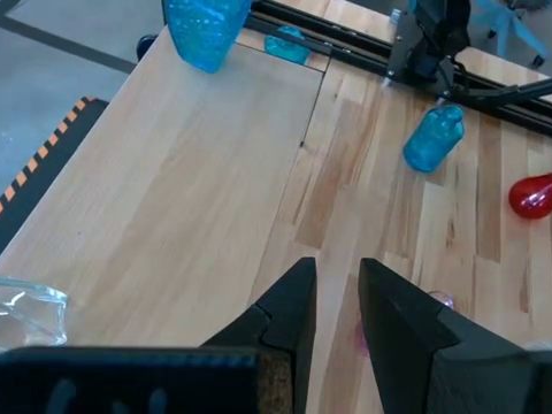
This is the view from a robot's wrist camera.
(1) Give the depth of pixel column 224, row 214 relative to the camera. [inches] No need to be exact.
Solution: 14 in.
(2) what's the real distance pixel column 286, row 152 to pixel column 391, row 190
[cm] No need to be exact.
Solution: 24 cm.
